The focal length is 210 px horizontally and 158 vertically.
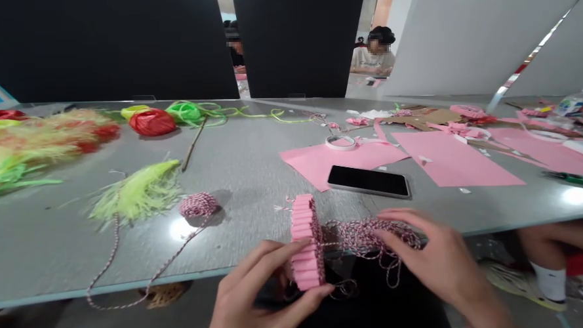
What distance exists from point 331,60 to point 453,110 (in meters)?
0.602

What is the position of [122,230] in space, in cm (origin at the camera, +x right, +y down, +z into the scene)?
(-26.5, 13.6, 39.6)

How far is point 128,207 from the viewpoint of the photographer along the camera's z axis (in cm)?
42.6

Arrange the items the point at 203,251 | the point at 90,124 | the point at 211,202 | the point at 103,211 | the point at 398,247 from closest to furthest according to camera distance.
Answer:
1. the point at 398,247
2. the point at 203,251
3. the point at 211,202
4. the point at 103,211
5. the point at 90,124

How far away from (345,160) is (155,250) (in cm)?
40.7

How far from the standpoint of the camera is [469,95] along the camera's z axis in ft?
3.547

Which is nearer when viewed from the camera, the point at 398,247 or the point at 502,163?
the point at 398,247

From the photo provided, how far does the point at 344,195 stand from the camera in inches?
16.62

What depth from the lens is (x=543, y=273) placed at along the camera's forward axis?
33.10 inches

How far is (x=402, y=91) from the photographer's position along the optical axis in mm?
1088

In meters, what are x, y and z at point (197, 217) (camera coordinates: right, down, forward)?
(-0.150, 0.113, 0.389)

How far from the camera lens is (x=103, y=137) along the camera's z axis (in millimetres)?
656

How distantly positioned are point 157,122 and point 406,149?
2.455 ft

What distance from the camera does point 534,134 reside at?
0.640 meters

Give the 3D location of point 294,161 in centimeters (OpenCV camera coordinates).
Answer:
(1.3, -1.1, 52.6)

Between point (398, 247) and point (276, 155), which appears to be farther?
point (276, 155)

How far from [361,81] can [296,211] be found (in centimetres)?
150.8

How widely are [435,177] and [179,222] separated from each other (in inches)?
20.96

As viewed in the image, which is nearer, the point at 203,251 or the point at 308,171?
the point at 203,251

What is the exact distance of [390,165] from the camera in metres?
0.497

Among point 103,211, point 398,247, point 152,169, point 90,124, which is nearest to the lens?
point 398,247

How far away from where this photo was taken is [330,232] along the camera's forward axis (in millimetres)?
353

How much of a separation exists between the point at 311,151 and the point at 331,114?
327 millimetres
